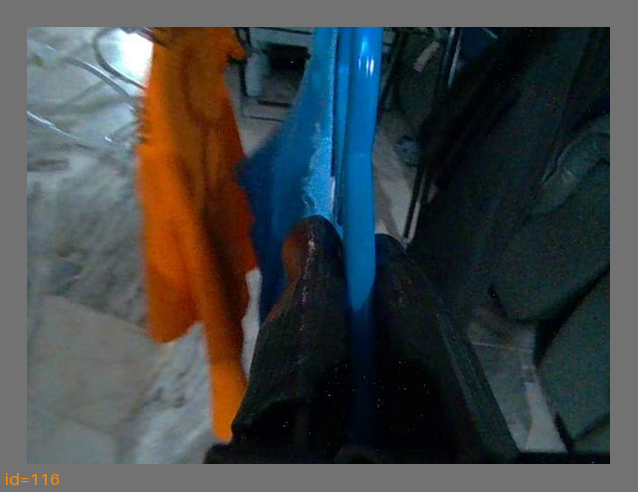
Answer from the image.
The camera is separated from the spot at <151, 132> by 320 millimeters.
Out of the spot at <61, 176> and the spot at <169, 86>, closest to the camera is the spot at <169, 86>.
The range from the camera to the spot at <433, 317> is 61 millimeters.
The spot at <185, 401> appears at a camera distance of 726 millimeters.
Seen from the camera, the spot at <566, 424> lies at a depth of 741 millimeters.
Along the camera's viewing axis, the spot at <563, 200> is 738 millimeters out.
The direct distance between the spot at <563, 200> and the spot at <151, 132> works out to 764 millimeters.
